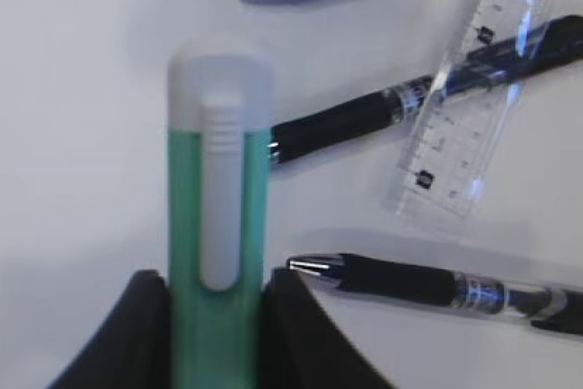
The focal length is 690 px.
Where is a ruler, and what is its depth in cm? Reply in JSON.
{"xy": [444, 164], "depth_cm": 21.5}
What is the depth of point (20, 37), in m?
0.190
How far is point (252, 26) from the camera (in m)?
0.208
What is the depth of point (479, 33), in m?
0.220
